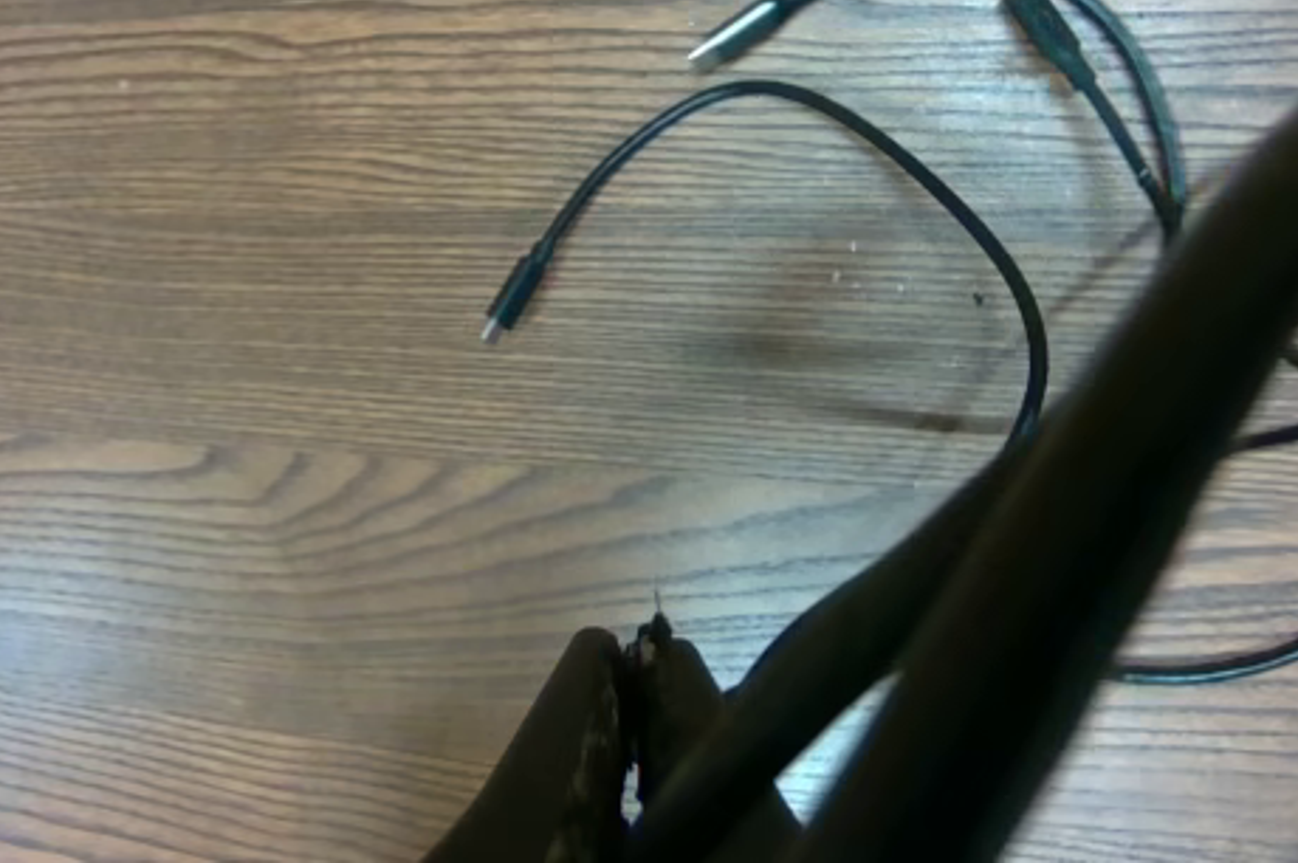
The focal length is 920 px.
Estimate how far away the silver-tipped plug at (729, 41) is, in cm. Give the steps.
Real size ≈ 3.3 cm
Endpoints: (694, 67), (783, 3)
Size in pixels = √((783 − 694)² + (67 − 3)²) = 110 px
Depth = focal length × real size / size in pixels = 920 × 3.3 / 110 = 27.6 cm
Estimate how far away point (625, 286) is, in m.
0.309
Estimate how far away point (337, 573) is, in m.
0.355
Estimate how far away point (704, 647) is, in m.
0.326
